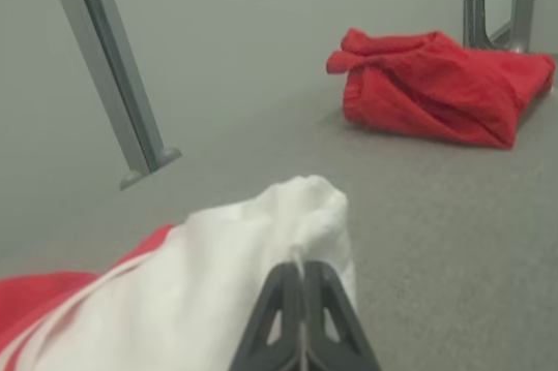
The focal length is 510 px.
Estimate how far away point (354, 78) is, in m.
0.398
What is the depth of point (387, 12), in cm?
102.5
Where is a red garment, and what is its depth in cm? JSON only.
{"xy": [429, 88], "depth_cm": 35.9}
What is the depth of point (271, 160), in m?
0.388
